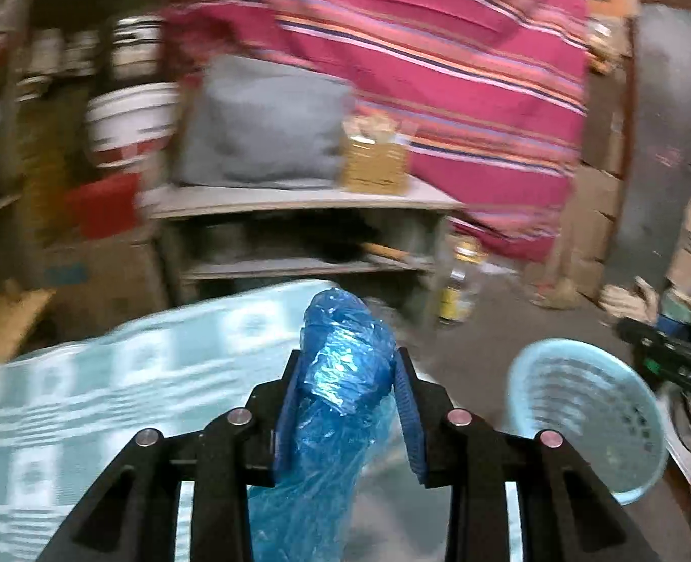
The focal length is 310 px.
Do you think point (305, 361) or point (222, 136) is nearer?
point (305, 361)

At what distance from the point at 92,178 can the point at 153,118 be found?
0.848 feet

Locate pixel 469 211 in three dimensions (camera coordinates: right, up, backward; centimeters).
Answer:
(50.6, 28.3, -119.1)

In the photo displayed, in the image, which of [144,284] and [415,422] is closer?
[415,422]

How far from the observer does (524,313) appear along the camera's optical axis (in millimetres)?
1280

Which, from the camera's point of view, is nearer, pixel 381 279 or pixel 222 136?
pixel 222 136

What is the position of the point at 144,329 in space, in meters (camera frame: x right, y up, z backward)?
(-0.273, -0.065, -0.359)

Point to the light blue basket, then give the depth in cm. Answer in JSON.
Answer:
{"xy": [586, 415], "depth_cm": 34.5}

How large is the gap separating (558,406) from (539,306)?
1.138 meters

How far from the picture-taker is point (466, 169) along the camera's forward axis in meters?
1.086

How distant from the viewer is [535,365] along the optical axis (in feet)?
1.114

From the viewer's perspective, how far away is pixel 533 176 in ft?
3.803

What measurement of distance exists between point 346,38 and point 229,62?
0.396 m

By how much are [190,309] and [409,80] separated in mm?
965

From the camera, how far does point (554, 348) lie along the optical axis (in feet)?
1.133

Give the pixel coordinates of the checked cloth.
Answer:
(69, 406)

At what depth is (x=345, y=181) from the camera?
743 millimetres

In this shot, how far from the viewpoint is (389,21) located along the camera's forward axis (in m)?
0.781

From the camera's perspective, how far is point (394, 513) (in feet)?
0.648

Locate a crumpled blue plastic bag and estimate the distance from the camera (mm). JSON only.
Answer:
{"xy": [342, 359], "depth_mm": 111}
